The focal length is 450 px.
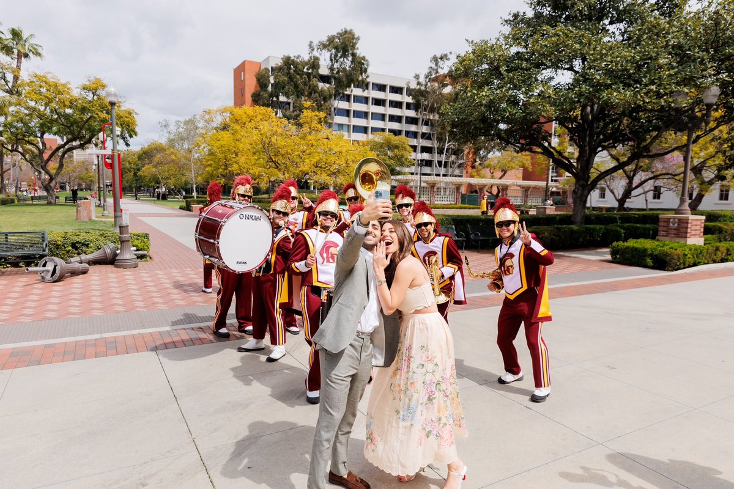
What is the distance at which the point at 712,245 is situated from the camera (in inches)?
546

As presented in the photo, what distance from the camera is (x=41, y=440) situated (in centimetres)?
368

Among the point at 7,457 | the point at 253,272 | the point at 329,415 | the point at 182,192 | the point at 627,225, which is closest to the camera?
the point at 329,415

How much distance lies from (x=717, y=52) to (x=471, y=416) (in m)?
15.0

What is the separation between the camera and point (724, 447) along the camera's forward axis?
3.74m

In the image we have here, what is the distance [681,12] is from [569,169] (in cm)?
636

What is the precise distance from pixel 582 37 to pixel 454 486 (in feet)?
49.7

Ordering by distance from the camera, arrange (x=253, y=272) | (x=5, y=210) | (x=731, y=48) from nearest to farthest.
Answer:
(x=253, y=272) → (x=731, y=48) → (x=5, y=210)

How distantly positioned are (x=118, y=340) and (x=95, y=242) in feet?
21.9

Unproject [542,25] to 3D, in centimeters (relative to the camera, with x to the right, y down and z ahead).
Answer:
(598, -743, 1542)

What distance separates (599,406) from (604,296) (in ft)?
18.4

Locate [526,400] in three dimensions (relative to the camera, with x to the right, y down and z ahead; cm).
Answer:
(162, 157, 459)

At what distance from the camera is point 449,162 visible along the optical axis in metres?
70.6

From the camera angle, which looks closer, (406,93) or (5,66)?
(5,66)

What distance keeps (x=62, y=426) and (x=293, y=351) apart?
2.61 metres

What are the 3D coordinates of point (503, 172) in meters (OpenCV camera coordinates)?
(16.28, -8.56, 54.03)

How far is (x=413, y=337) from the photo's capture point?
10.0ft

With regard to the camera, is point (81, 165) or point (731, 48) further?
point (81, 165)

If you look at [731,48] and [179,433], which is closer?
[179,433]

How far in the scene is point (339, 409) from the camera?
2896mm

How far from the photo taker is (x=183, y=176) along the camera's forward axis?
51.6 metres

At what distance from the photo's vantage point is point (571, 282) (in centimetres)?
1091

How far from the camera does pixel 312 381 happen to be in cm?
447
